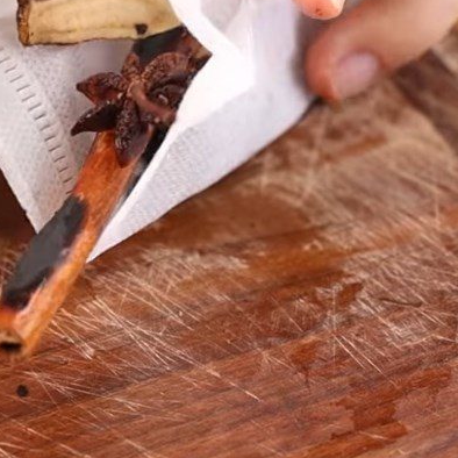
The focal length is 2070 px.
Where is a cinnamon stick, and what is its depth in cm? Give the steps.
Position in the image: (80, 216)
Edge pixels: (1, 349), (190, 35)
Size in pixels = √((190 − 1)² + (349 − 35)²) = 366 px
Real size ≈ 5.9 cm
Depth = focal length × real size ÷ size in pixels = 2070 × 5.9 ÷ 366 = 33.4 cm
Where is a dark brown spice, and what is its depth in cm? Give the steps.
Position in the image: (140, 97)
Edge pixels: (72, 133), (202, 49)
Size in pixels = √((202 − 72)² + (133 − 49)²) = 155 px
Real size ≈ 2.6 cm
Depth = focal length × real size ÷ size in pixels = 2070 × 2.6 ÷ 155 = 34.7 cm
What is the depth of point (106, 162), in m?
0.347
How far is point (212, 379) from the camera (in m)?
0.339
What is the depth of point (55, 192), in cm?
35.8
